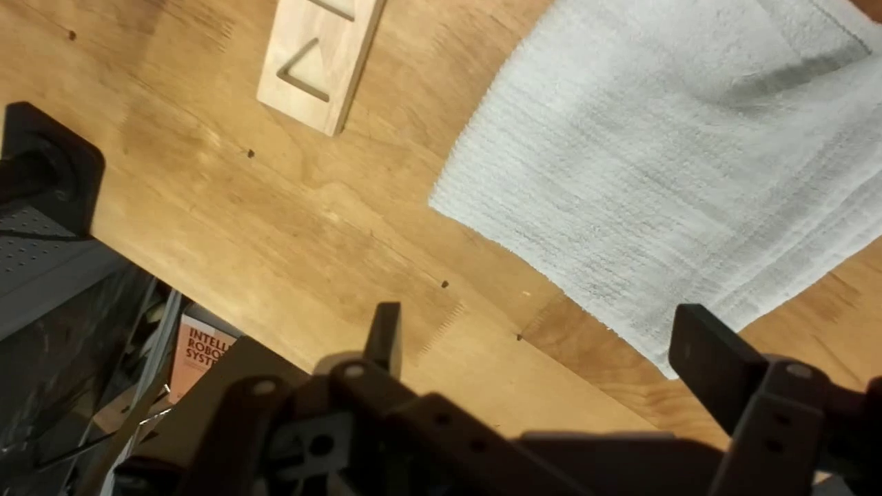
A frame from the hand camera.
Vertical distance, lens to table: 0.30 meters
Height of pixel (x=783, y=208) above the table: 0.00 meters
